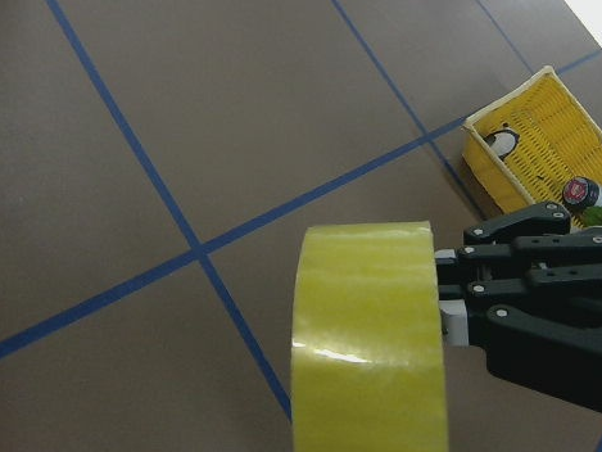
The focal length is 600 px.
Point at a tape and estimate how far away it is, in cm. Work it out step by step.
Pixel: (343, 378)
Endpoints: (292, 342), (441, 336)
Size in pixels = √((441 − 292)² + (342 − 336)²) = 149 px
Real size ≈ 5.3 cm
Depth = focal length × real size / size in pixels = 600 × 5.3 / 149 = 21.3 cm
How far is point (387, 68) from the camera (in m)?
0.816
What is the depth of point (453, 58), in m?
0.937
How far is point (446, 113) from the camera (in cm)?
84.2
